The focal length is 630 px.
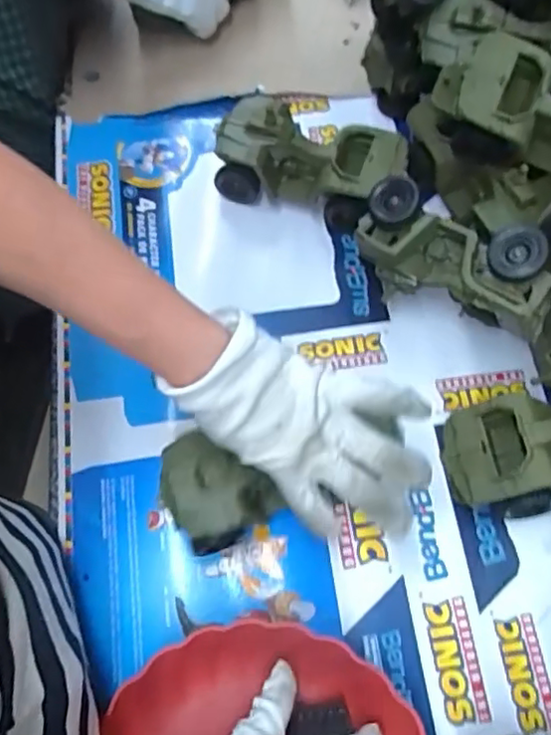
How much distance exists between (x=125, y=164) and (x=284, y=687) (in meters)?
0.511

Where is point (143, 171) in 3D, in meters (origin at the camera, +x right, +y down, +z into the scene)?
(-0.136, -0.202, 0.651)

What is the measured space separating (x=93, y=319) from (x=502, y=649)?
0.382 m

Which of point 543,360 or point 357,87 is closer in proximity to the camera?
point 543,360

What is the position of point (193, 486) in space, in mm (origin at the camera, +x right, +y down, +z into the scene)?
(-59, 86, 453)

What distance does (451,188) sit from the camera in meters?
0.597

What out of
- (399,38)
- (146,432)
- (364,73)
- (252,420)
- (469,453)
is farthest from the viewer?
(364,73)

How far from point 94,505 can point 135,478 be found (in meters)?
0.039

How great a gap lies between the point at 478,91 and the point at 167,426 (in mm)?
372

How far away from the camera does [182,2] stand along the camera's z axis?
2.164ft

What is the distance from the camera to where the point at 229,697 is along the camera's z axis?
46.4 cm

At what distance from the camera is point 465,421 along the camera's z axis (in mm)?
488

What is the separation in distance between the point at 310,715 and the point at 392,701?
2.24 inches

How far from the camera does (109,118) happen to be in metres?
0.676

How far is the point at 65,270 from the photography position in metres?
0.341

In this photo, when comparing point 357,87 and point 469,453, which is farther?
point 357,87

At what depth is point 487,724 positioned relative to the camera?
451mm

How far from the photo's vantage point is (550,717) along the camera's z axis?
0.453 metres

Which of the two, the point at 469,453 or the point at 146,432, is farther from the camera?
the point at 146,432

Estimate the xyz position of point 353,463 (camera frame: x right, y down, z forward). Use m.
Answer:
(0.052, 0.064, 0.418)

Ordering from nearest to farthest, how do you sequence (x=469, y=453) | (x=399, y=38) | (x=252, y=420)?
(x=252, y=420) → (x=469, y=453) → (x=399, y=38)

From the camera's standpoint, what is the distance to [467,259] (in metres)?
0.502

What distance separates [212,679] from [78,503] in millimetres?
178
